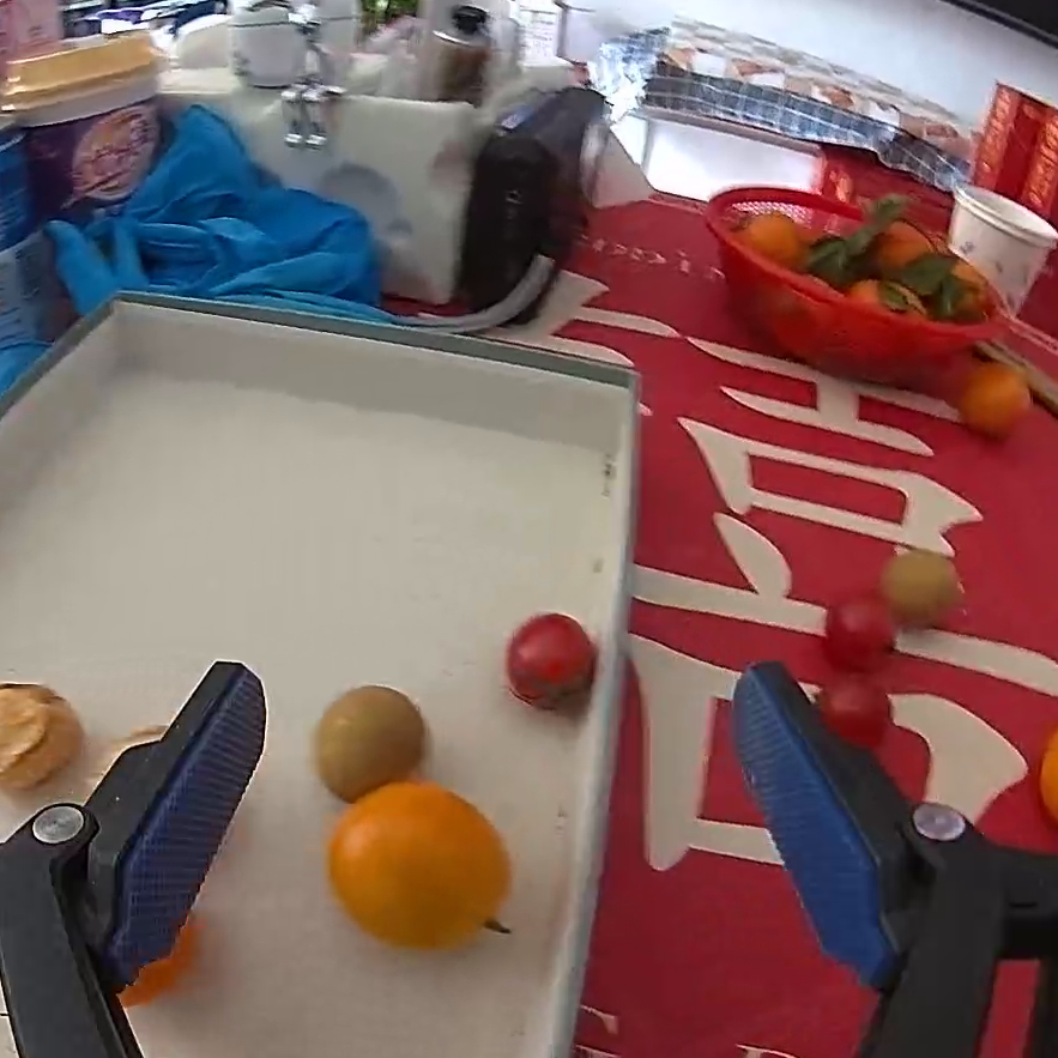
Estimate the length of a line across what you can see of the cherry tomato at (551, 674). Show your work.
True size ≈ 2.5 cm
Edge pixels: (551, 612), (551, 711)
Size in the image = 711 - 612 = 99 px
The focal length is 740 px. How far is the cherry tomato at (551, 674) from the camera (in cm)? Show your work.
Distance from the camera = focal length × true size / size in the image = 740 × 2.5 / 99 = 18.7 cm
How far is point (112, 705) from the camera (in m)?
0.170
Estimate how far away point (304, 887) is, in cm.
14.3
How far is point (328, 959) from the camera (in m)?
0.131
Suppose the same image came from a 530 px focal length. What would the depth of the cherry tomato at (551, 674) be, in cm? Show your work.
Distance from the camera = focal length × true size / size in the image = 530 × 2.5 / 99 = 13.4 cm
